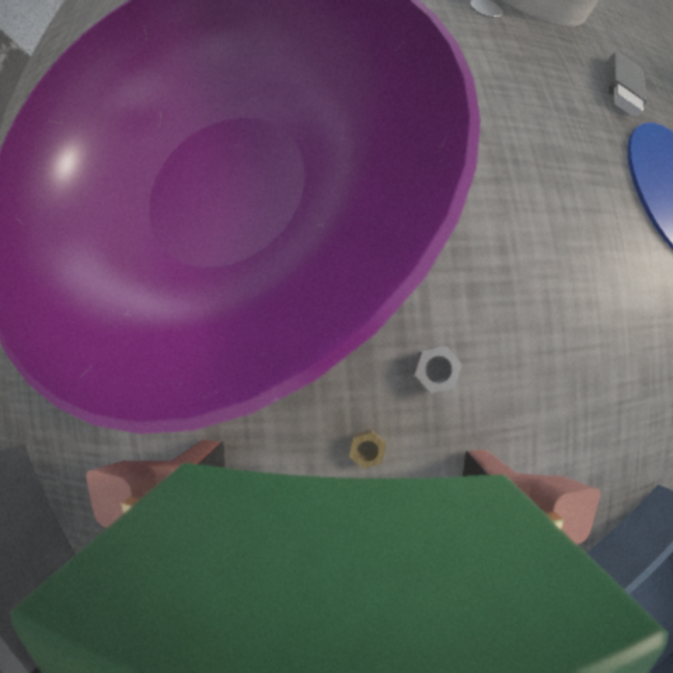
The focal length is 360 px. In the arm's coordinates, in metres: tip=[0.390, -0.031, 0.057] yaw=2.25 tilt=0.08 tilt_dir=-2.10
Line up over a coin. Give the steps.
Coin: pixel (487, 9)
Where the gripper would land: (344, 465)
Offset right in the picture ≈ 0.077 m
Offset up in the picture ≈ 0.261 m
Picture right, in the arm's axes = (cos(yaw), sin(yaw)) = (cos(2.25), sin(2.25)) = (-0.628, 0.778)
Picture up, in the arm's axes = (-sin(yaw), cos(yaw)) = (-0.778, -0.628)
Move = offset right × picture right + offset up × picture up = 0.077 × (-0.628, 0.778) + 0.261 × (-0.778, -0.628) = (-0.251, -0.104) m
Target = tip + move = (0.390, -0.031) + (-0.251, -0.104) = (0.139, -0.135) m
Distance to move = √((-0.251)² + (-0.104)²) = 0.272 m
Lined up to begin with (within 0.02 m)? 0.272 ≥ 0.02, so no
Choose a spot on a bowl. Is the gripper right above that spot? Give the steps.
Bowl: pixel (222, 202)
Where the gripper would land: (344, 465)
Offset right in the picture ≈ -0.056 m
Offset up in the picture ≈ 0.107 m
Picture right, in the arm's axes = (cos(yaw), sin(yaw)) = (cos(2.25), sin(2.25)) = (-0.628, 0.778)
Picture up, in the arm's axes = (-sin(yaw), cos(yaw)) = (-0.778, -0.628)
Move = offset right × picture right + offset up × picture up = -0.056 × (-0.628, 0.778) + 0.107 × (-0.778, -0.628) = (-0.048, -0.111) m
Target = tip + move = (0.390, -0.031) + (-0.048, -0.111) = (0.342, -0.142) m
Distance to move = √((-0.048)² + (-0.111)²) = 0.121 m
Lined up (within 0.02 m)? 0.121 ≥ 0.02, so no
